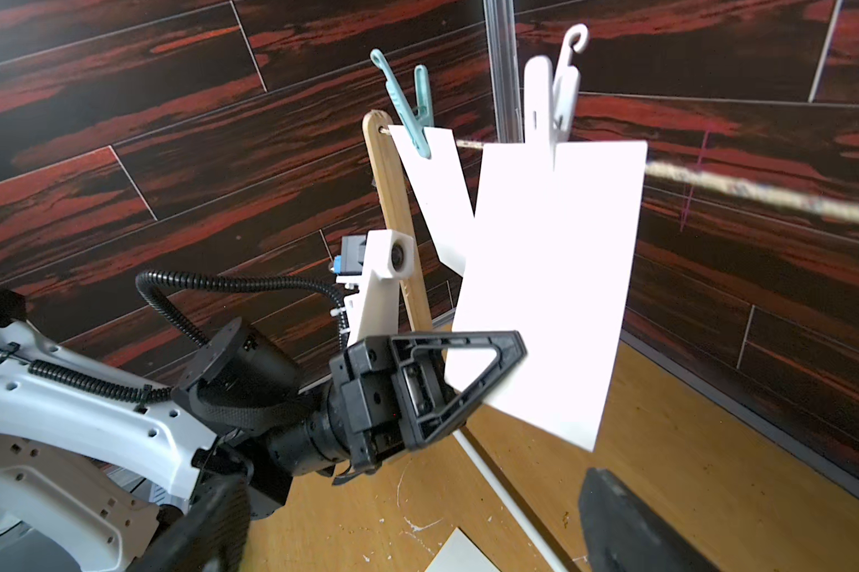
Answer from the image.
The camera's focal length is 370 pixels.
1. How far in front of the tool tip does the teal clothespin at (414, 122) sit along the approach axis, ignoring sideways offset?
24.0 centimeters.
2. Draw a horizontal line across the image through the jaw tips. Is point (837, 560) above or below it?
Below.
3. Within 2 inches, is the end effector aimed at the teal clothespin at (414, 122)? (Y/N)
N.
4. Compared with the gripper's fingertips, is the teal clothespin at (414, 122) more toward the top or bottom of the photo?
Top.
